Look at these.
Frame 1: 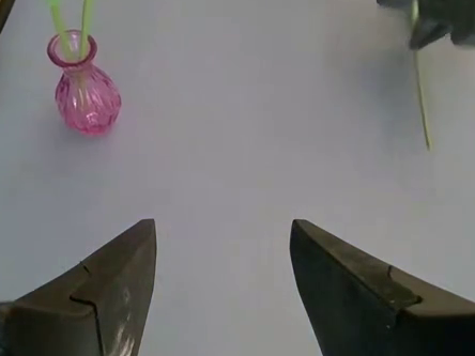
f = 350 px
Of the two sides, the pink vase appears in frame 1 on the left.
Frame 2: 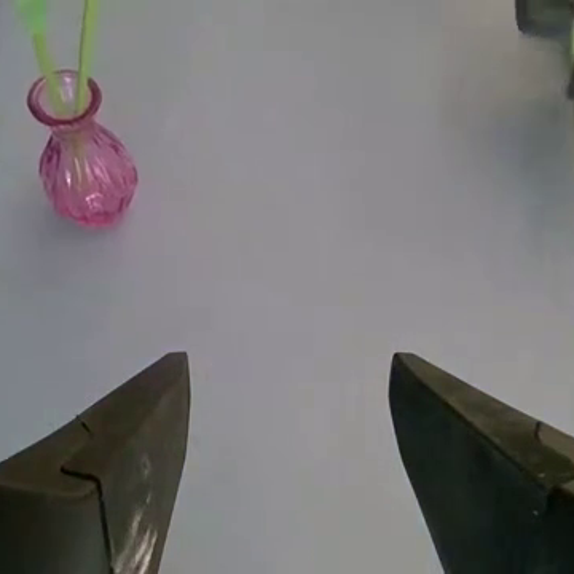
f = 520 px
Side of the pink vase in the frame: left.
